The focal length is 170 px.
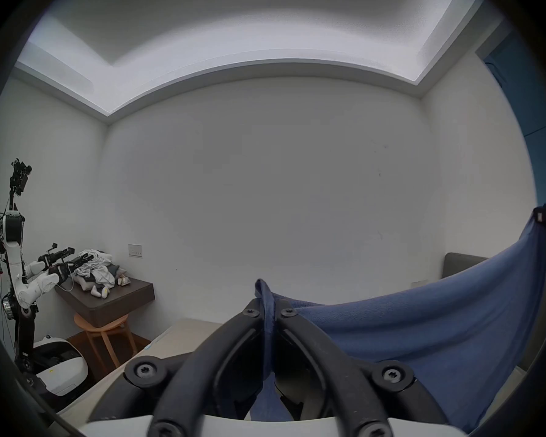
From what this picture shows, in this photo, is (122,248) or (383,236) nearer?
(383,236)

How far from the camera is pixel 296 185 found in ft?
3.35

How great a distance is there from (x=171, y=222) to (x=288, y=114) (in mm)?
1087

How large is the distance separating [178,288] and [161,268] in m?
0.20

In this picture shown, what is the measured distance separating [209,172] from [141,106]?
3.914ft

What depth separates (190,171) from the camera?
42.63 inches

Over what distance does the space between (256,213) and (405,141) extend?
3.981ft

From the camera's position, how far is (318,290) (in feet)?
3.21

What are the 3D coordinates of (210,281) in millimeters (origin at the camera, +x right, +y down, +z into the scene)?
(-407, 410, 1038)

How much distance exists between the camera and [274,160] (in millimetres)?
1039

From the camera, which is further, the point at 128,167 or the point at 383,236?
the point at 128,167

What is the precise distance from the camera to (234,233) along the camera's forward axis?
3.406ft

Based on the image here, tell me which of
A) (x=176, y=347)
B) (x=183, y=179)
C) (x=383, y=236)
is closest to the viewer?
(x=176, y=347)

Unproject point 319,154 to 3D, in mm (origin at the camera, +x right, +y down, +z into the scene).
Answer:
(288, -400, 1019)

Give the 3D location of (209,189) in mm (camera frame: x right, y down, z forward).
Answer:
(-405, -186, 1064)

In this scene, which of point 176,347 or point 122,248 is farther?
point 122,248

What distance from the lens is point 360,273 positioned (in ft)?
3.16

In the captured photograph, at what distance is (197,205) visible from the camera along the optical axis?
1.07 m

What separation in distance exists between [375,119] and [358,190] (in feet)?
1.94

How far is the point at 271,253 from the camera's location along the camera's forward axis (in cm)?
101.4

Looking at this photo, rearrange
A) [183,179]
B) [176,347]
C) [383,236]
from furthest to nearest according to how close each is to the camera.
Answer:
[183,179] > [383,236] > [176,347]

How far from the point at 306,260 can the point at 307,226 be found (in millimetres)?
204

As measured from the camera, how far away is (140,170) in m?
1.12
